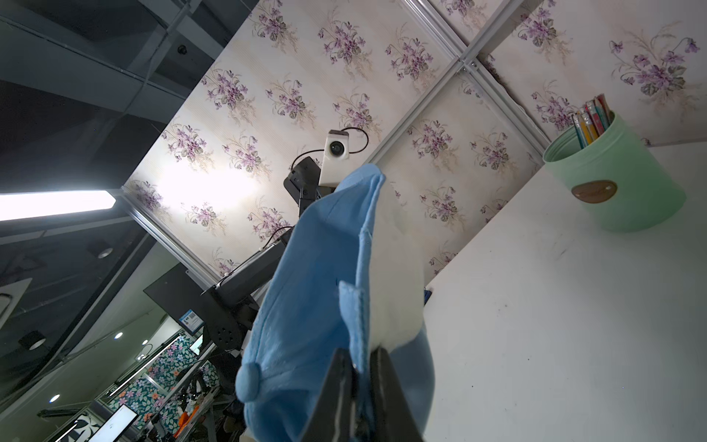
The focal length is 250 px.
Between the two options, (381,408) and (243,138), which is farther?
(243,138)

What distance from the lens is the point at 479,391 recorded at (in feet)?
1.344

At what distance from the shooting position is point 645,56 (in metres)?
0.421

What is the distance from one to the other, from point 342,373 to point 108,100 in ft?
9.476

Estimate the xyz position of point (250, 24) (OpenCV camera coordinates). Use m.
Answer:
(-0.315, -0.543, 0.737)

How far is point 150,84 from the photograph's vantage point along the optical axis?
2.169 meters

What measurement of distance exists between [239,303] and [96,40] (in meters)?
2.653

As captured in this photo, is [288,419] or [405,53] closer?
[288,419]

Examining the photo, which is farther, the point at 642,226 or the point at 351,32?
the point at 351,32

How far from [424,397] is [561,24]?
2.265ft

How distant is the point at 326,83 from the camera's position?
762mm

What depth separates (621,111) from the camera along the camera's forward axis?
51.4cm

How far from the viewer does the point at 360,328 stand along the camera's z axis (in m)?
0.085

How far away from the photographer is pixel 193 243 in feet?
2.745

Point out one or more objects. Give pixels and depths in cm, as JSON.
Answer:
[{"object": "strap", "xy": [354, 305], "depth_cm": 8.9}, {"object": "button", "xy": [249, 380], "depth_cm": 11.7}]

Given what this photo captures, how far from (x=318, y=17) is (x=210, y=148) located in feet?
1.637

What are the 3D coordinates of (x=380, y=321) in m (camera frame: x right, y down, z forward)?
(0.010, 0.037, 0.097)

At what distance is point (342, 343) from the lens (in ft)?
0.411
